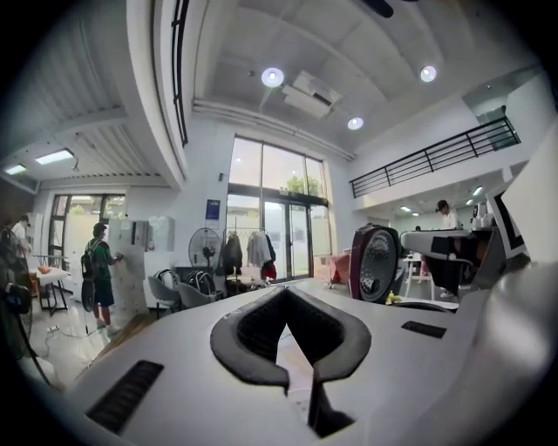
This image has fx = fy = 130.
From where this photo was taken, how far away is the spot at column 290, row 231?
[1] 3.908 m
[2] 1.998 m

1

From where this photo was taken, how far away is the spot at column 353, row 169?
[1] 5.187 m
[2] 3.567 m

1

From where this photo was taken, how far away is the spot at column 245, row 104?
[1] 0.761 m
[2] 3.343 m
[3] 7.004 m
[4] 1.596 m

2

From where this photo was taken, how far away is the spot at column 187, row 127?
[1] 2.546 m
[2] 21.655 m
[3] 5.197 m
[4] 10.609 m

1

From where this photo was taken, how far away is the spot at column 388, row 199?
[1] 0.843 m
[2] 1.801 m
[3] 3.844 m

3

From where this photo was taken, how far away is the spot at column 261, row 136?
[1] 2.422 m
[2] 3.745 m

2

